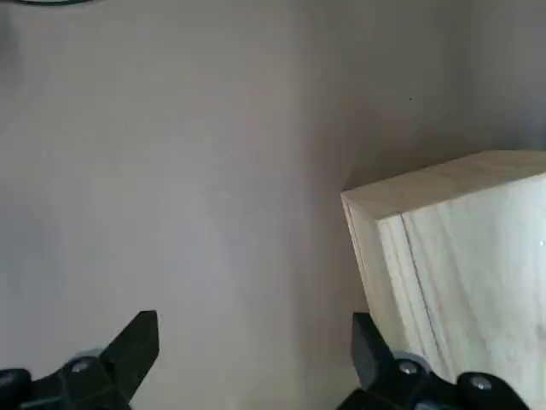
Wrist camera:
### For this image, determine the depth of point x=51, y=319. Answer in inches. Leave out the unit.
24.0

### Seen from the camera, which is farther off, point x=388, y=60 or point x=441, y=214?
point x=388, y=60

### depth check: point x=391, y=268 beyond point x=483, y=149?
no

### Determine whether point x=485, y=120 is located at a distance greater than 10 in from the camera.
yes

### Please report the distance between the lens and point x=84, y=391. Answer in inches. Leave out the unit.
3.3

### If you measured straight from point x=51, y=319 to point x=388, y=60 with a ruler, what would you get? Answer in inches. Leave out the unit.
29.4

